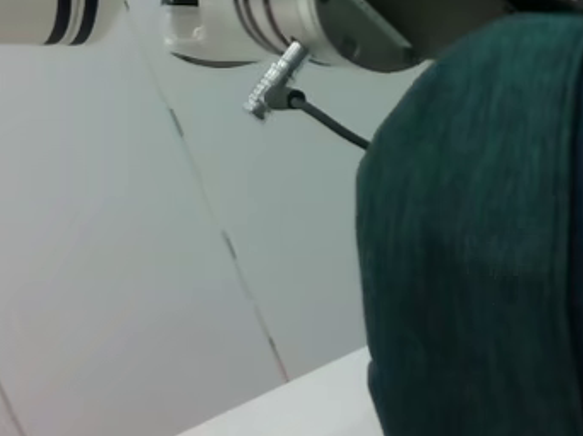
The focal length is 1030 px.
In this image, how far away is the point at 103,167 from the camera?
1.46 meters

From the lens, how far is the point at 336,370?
729mm

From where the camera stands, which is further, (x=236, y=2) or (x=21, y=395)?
(x=21, y=395)

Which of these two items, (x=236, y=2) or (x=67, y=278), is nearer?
(x=236, y=2)

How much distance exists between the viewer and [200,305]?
151.0 centimetres

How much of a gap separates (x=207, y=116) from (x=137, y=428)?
0.46 m

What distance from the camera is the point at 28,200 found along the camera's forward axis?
1.46 metres

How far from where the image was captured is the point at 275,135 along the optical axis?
4.842 ft

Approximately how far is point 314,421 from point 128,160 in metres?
0.87

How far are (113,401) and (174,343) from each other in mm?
116

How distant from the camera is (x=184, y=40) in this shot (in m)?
0.51

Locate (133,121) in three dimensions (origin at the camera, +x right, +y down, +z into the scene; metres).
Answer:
(-0.219, -0.135, 1.457)

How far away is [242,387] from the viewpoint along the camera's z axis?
5.047 feet

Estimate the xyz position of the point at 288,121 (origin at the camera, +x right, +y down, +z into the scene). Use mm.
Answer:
(-4, -138, 1477)

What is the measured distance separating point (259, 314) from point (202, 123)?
292 millimetres

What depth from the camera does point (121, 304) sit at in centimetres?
149.4

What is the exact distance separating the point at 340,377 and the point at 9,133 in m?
0.86

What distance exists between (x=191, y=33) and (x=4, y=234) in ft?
3.35

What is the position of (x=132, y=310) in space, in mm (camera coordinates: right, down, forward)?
(-224, 131, 1498)

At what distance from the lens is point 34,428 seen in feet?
4.92
